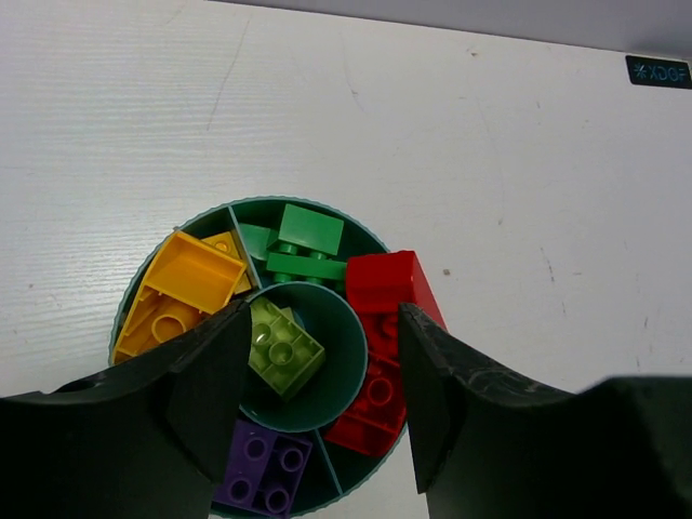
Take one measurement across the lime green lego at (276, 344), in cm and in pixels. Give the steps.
Actual size ≈ 2.7 cm
Opposite edges: (253, 368), (297, 325)
Size in the image = √((297 - 253)² + (368 - 325)²) = 62 px
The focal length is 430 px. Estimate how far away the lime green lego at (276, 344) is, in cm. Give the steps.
Depth = focal length × actual size / size in the image = 430 × 2.7 / 62 = 18.7 cm
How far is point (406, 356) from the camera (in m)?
0.126
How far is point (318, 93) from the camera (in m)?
0.327
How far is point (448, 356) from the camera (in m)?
0.093
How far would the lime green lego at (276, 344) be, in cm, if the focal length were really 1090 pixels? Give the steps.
Depth = focal length × actual size / size in the image = 1090 × 2.7 / 62 = 47.5 cm
